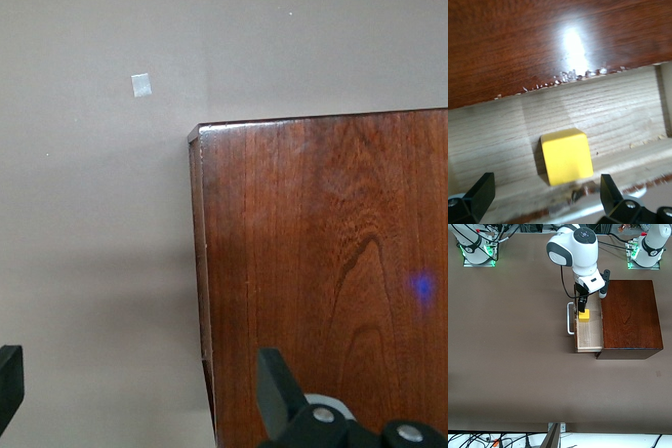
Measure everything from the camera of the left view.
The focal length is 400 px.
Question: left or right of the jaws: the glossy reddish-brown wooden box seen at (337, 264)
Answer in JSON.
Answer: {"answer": "right"}

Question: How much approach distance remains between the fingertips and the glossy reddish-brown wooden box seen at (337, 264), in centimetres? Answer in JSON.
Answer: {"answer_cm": 21.3}

